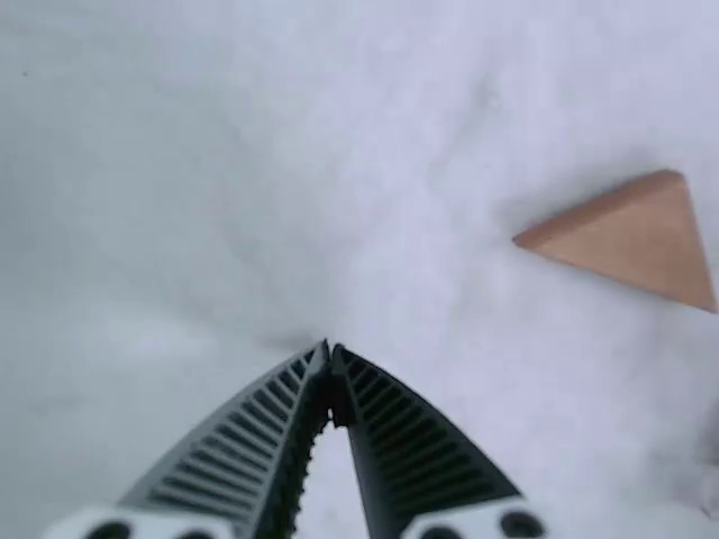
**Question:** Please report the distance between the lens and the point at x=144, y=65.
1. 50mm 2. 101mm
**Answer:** 2. 101mm

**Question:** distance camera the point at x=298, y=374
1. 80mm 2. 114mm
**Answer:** 2. 114mm

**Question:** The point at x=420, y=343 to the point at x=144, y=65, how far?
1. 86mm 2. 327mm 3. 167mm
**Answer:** 1. 86mm

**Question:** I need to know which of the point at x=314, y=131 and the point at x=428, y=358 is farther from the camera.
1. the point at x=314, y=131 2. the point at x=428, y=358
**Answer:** 2. the point at x=428, y=358

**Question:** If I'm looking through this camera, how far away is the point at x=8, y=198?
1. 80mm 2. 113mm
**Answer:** 2. 113mm

